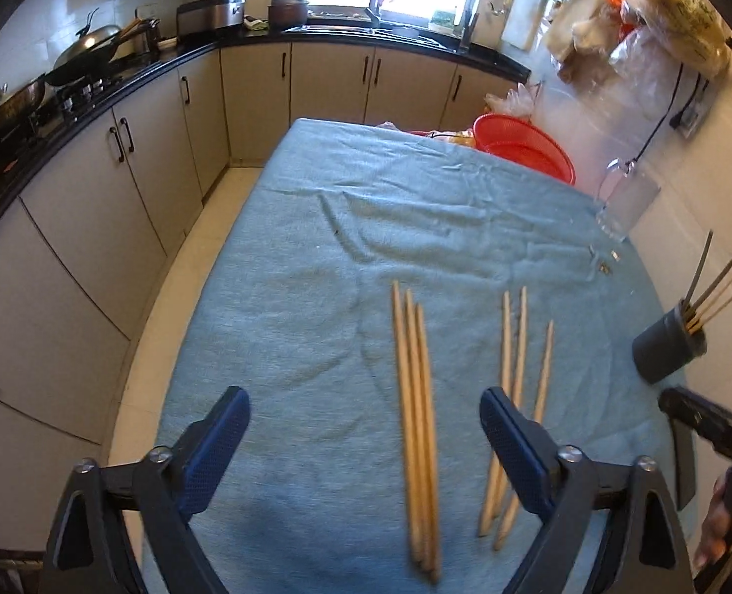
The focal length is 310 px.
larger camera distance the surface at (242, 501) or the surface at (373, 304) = surface at (373, 304)
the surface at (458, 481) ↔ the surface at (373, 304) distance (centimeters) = 16.7
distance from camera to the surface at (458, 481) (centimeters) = 19.3
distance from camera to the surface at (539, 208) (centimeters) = 42.3
